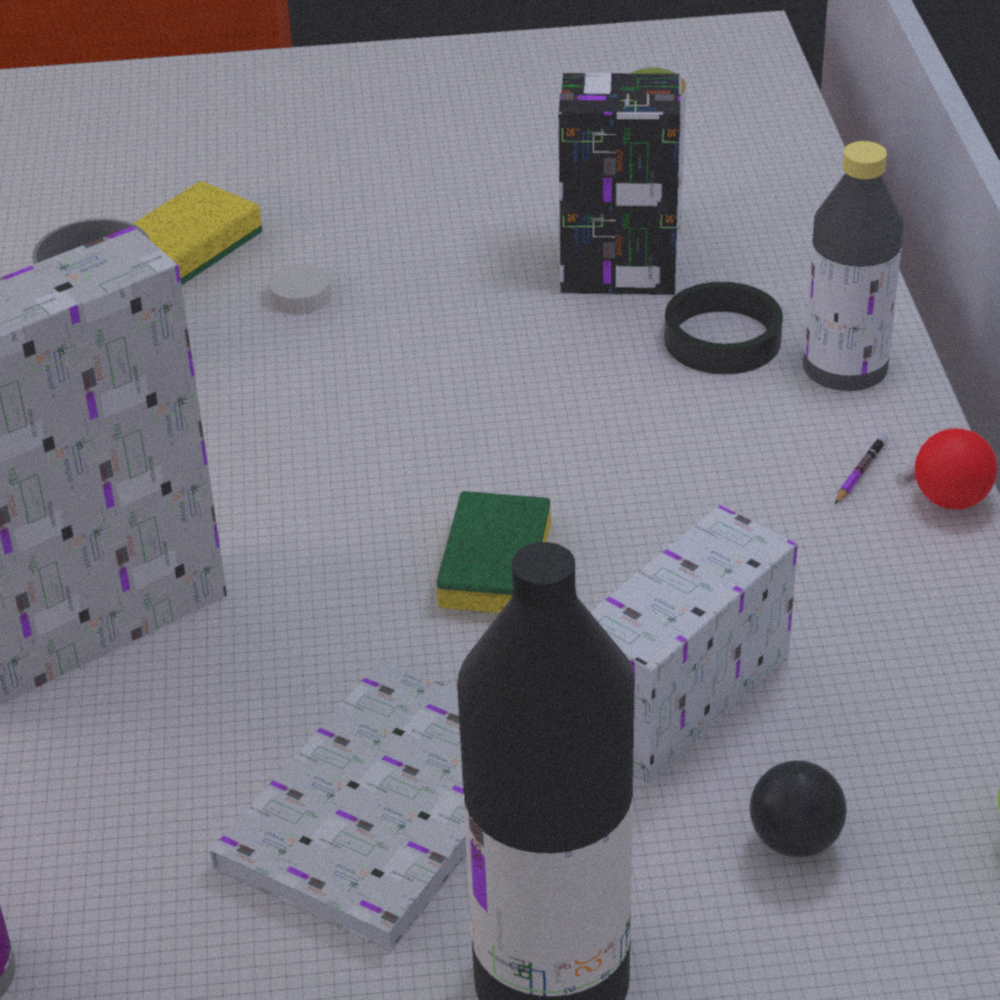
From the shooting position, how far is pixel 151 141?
76.20 inches

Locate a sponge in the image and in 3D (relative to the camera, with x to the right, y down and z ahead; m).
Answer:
(201,227), at (-0.246, -0.224, 1.773)

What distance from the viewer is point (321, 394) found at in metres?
1.64

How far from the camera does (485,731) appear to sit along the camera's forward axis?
104.2 cm

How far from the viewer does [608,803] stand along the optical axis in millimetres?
1074

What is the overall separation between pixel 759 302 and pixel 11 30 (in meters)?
0.98

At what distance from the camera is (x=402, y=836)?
1274 millimetres

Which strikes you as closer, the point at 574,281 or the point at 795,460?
the point at 795,460

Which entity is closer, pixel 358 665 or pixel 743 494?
pixel 358 665

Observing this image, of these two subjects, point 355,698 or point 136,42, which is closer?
point 355,698

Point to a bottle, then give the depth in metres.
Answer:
(548, 792), 1.052 metres

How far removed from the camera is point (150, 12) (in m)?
2.26

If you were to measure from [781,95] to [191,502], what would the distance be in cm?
81.7

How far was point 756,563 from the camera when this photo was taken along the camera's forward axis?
52.38 inches

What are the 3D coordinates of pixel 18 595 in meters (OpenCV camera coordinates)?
(-0.302, 0.060, 1.352)

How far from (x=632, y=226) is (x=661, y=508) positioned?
0.899ft

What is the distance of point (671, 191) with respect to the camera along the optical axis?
1664 millimetres

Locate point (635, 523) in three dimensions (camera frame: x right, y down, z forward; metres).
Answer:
(0.095, 0.016, 1.513)
